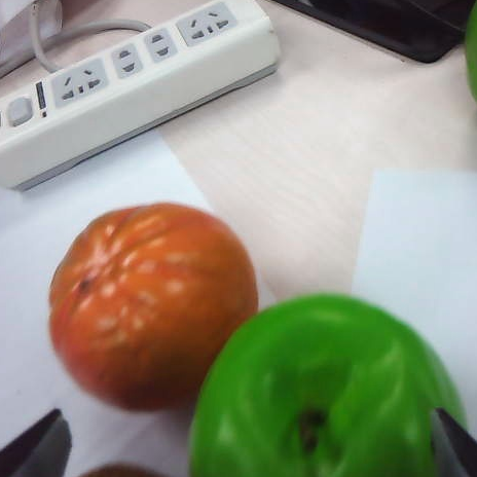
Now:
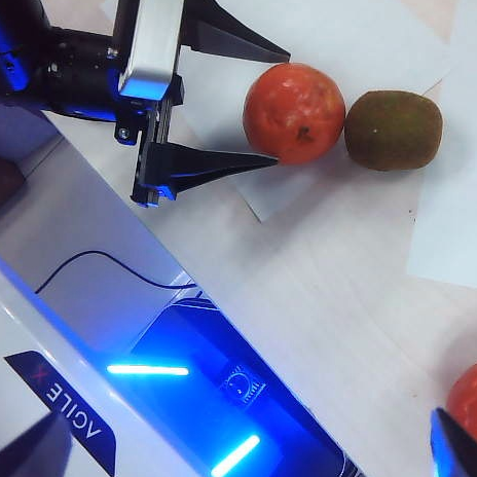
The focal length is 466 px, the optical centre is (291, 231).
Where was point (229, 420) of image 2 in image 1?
out of view
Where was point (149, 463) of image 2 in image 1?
out of view
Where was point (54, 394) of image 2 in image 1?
out of view
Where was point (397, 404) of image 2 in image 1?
out of view
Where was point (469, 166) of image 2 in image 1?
out of view
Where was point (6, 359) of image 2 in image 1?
out of view
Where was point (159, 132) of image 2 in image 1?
out of view
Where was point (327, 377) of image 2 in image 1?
out of view
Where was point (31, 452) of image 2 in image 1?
on the gripper
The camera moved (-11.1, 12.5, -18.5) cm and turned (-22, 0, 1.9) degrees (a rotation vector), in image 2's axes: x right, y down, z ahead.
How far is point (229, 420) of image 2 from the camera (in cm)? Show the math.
Same point in image 1: out of view, so can't triangulate
Depth by eye ≈ 94.5 cm
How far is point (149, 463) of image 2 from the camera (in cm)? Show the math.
Same point in image 1: out of view, so can't triangulate
Depth by eye ≈ 37.8 cm
